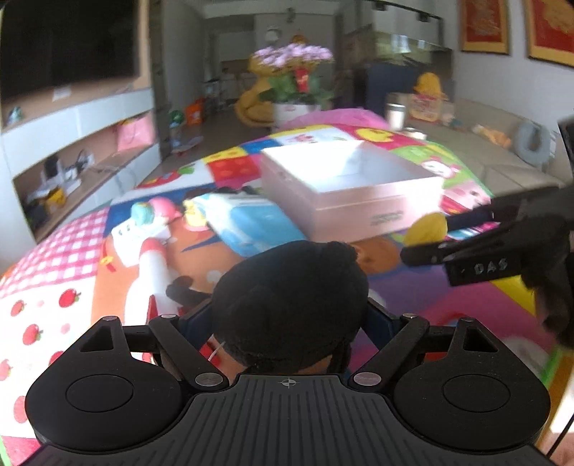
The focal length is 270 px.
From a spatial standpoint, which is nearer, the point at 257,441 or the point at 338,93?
the point at 257,441

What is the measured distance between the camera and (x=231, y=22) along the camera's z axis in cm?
426.3

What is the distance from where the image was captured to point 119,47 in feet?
4.507

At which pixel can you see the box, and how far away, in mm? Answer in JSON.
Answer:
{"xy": [344, 194], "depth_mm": 272}

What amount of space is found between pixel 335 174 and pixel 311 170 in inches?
1.93

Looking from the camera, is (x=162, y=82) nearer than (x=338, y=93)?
Yes

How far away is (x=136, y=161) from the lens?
1744mm

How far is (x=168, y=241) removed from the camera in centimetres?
31.5

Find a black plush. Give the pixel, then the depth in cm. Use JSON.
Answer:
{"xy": [290, 305], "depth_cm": 11.4}

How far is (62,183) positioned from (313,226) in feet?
5.544

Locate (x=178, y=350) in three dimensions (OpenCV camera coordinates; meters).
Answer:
(-0.034, 0.035, 0.072)

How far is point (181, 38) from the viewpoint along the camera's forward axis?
10.088 ft

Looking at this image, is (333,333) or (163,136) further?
(163,136)

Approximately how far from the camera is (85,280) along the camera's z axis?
0.245m

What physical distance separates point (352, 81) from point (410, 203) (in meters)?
2.654

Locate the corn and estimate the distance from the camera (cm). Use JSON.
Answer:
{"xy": [428, 228], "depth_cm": 20.5}

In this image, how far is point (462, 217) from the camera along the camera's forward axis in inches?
8.71

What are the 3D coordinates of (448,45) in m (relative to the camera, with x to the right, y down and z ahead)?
(1.663, -1.976, 1.866)

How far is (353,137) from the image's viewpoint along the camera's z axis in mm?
678

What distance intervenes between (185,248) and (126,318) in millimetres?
117

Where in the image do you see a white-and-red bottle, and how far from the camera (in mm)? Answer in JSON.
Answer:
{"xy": [154, 276], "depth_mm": 220}
